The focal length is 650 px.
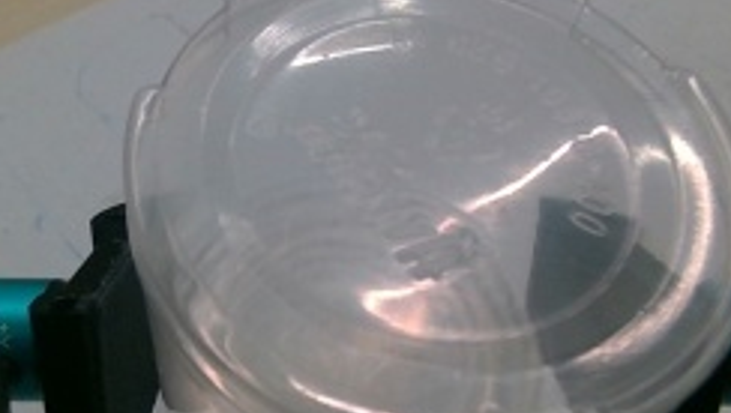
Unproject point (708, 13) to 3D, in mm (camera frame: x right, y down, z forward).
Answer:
(211, -119, 432)

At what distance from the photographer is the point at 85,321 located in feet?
0.236

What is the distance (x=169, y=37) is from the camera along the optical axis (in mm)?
360

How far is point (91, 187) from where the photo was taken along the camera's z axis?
0.978 feet

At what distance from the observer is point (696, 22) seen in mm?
426

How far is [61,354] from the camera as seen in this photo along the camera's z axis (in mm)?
73

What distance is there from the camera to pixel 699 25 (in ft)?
1.394

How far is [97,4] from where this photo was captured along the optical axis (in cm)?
36.8

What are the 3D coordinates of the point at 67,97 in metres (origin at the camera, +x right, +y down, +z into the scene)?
(-0.155, -0.057, 0.327)

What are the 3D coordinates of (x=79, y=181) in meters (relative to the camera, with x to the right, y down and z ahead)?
(-0.137, -0.012, 0.299)

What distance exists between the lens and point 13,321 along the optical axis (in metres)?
0.076

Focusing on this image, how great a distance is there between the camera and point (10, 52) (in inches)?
13.33
